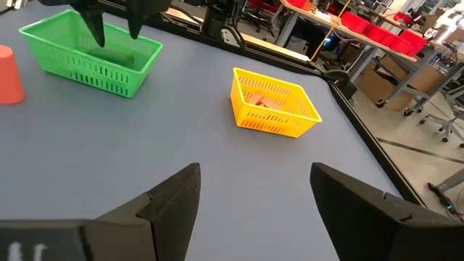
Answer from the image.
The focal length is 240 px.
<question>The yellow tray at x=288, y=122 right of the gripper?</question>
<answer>Yep.</answer>
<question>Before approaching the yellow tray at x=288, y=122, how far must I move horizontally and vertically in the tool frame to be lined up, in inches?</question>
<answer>It's 3.3 inches to the right and 2.6 inches down.</answer>
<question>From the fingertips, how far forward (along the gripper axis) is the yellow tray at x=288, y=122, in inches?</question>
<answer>Something like 10.9 inches.</answer>
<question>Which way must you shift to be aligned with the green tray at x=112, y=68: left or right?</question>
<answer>Left, judging by the image.</answer>
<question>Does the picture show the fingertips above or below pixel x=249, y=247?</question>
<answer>In the picture, the fingertips are above pixel x=249, y=247.</answer>
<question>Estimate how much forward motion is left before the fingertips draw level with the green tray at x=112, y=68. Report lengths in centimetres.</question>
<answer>Approx. 22.0 centimetres.</answer>
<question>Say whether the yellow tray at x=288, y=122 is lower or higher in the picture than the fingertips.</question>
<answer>In the picture, the yellow tray at x=288, y=122 appears higher than the fingertips.</answer>
